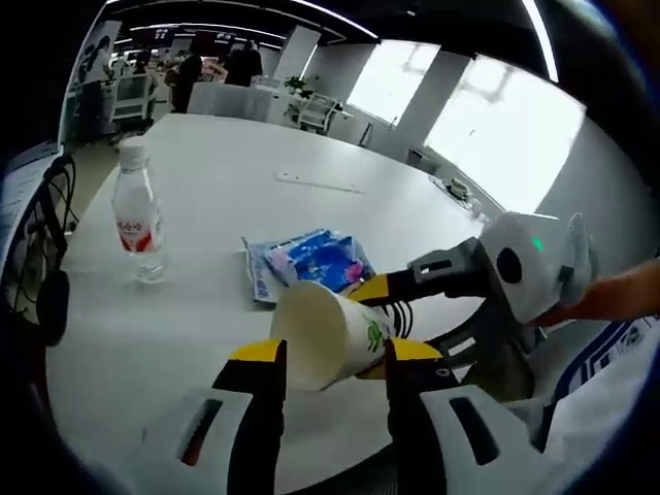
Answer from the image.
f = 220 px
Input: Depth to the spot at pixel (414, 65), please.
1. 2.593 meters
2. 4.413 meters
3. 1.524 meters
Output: 1
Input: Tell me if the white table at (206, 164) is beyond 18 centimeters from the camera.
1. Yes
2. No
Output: 1
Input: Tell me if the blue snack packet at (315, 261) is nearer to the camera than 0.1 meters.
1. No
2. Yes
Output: 1
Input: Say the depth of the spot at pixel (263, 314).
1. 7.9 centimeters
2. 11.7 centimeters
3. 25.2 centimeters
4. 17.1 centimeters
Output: 3
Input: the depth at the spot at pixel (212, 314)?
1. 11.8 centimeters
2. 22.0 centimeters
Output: 2
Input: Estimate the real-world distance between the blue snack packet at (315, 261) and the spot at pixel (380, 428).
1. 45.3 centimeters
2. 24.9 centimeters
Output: 2
